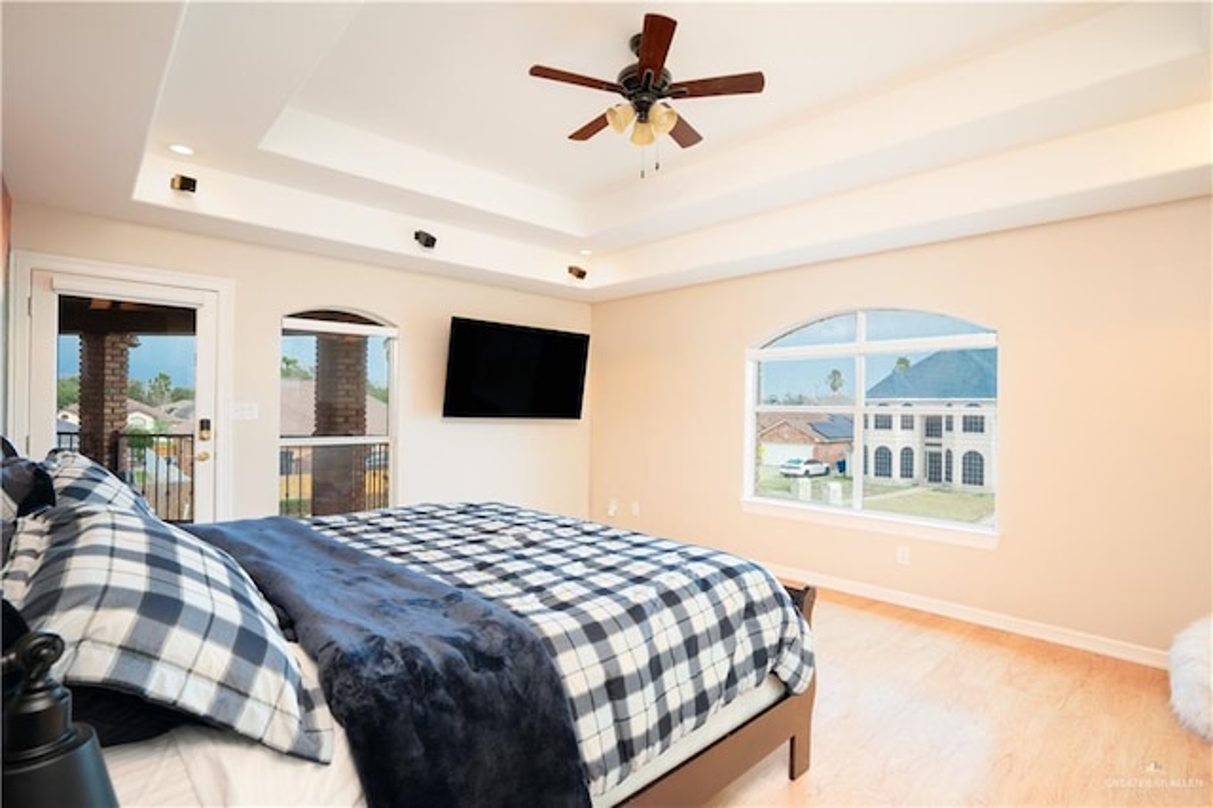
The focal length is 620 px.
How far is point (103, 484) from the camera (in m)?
1.833
